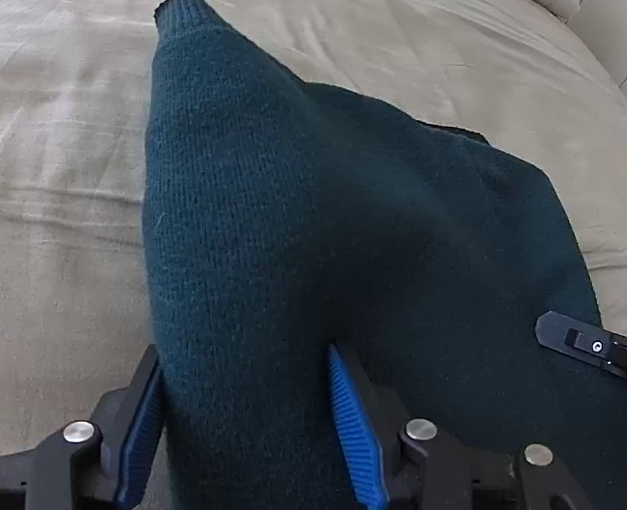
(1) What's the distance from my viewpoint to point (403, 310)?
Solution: Around 14.7 centimetres.
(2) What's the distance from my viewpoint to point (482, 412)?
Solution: Around 14.9 centimetres.
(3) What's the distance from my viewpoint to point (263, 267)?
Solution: Around 11.2 centimetres.
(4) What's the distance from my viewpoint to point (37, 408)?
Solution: Around 10.4 centimetres.
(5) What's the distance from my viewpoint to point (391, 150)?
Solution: Around 19.5 centimetres.
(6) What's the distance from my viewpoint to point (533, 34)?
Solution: Around 70.8 centimetres.
